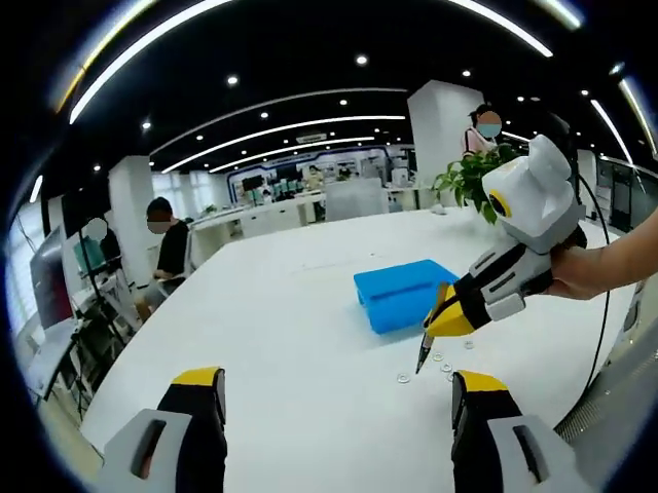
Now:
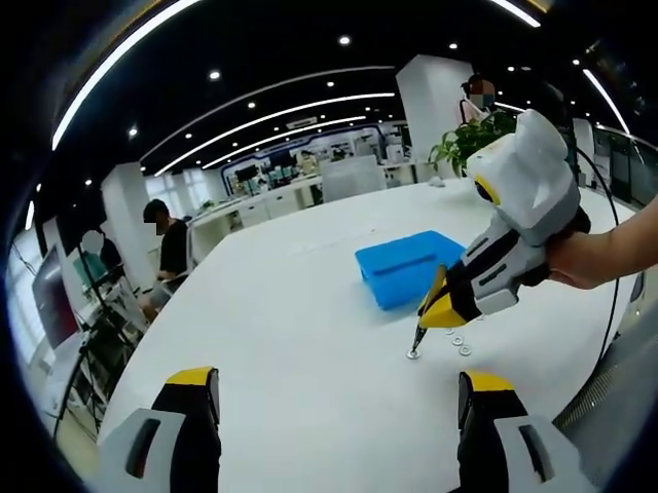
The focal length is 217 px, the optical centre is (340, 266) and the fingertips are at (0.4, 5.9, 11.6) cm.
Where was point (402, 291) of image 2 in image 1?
[397, 316]
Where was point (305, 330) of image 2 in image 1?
[300, 347]
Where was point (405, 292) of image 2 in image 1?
[400, 317]
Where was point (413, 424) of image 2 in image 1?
[403, 444]
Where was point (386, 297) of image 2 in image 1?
[381, 321]
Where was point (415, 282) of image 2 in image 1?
[411, 308]
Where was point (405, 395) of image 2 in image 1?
[398, 418]
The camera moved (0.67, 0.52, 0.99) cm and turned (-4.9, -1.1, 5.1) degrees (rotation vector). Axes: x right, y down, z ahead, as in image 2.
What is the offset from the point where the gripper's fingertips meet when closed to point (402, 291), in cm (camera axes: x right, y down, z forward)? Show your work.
In image 1: (397, 316)
Lens distortion: small
Corrected for the turn = (397, 316) rotated by (4.9, 1.1, -5.1) degrees = (404, 292)
Disparity in x = 404 - 402 = 2 px, too small to triangulate
Estimated depth ≈ 30.9 cm
Right of the camera ≈ 9.0 cm
Down from the camera ≈ 3.6 cm
From the fingertips = (right, down, depth) - fingertips = (9.0, 3.6, 30.9) - (0.4, 5.9, 11.6) = (8.6, -2.3, 19.3) cm
Between the fingers? no
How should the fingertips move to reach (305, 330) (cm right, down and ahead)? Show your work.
In image 1: (300, 347)
Lens distortion: small
Corrected for the turn = (300, 347) rotated by (4.9, 1.1, -5.1) degrees = (312, 329)
Disparity in x = 312 - 305 = 7 px, too small to triangulate
Estimated depth ≈ 32.4 cm
Right of the camera ≈ -5.4 cm
Down from the camera ≈ 9.8 cm
From the fingertips = (right, down, depth) - fingertips = (-5.4, 9.8, 32.4) - (0.4, 5.9, 11.6) = (-5.8, 3.9, 20.8) cm
Between the fingers? no
